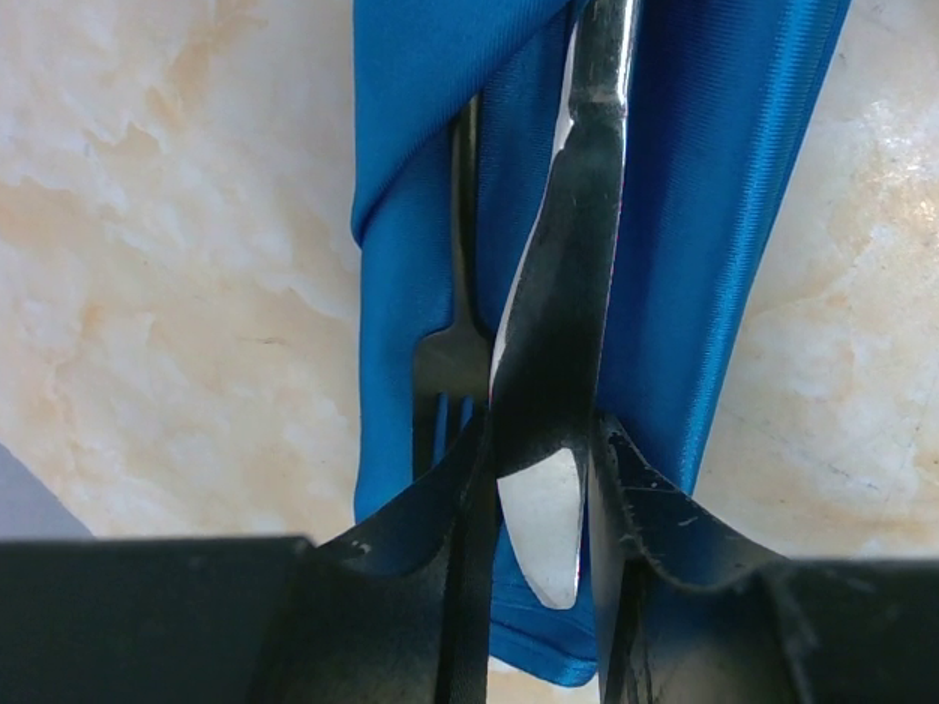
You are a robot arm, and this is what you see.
**Question:** The dark fork at pixel (453, 352) — how far ahead of the fingertips along the approach axis, in cm? Tell me briefly.
**Answer:** About 1.3 cm along the axis.

**Question:** Should you shift left or right to be lined up with the dark fork at pixel (453, 352)? Tell me briefly.
**Answer:** The dark fork at pixel (453, 352)? left.

